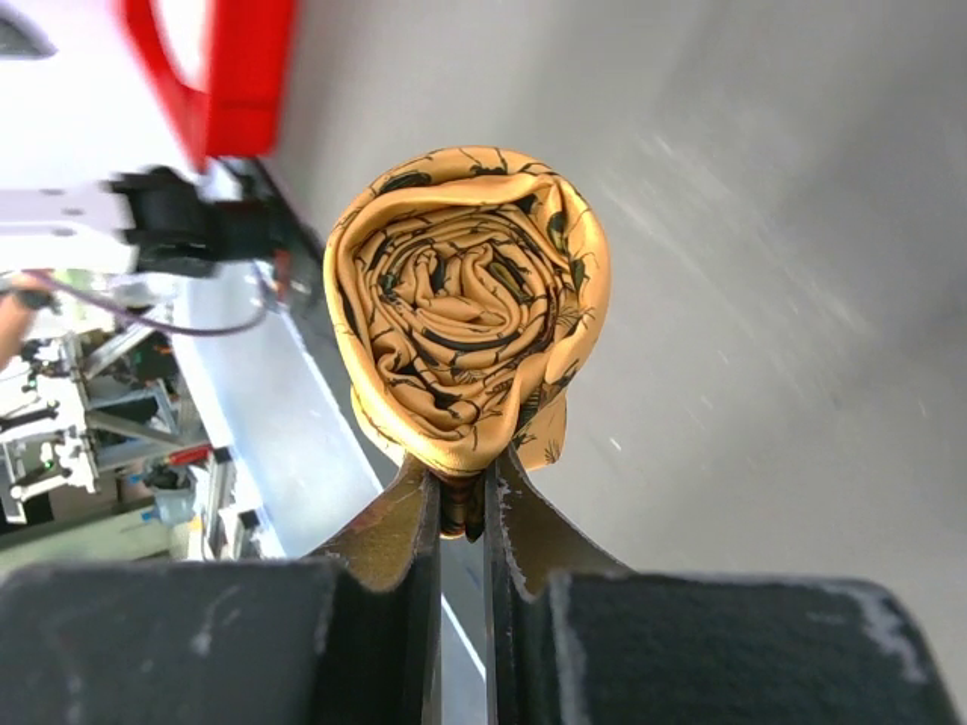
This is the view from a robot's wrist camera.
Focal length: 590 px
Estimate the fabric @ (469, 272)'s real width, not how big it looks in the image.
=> 56 mm.
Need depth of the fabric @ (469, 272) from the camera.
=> 128 mm.
